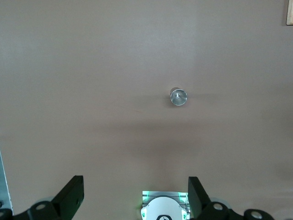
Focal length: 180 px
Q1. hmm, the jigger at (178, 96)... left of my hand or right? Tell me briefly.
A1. Looks like right.

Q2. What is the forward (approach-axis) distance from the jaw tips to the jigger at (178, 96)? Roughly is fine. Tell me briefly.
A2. Around 394 mm to go.

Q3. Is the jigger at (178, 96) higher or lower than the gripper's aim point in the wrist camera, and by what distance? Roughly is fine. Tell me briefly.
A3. 75 mm up in the wrist view.

